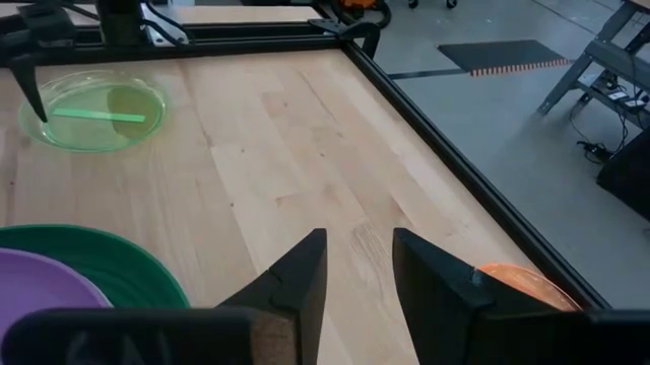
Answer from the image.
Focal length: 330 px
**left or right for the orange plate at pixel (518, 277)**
right

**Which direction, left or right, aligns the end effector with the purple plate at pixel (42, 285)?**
left

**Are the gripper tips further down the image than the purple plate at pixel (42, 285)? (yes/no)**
no

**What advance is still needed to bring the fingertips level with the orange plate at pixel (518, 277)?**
approx. 7.7 in

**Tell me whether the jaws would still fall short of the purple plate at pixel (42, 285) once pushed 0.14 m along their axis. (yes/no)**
no

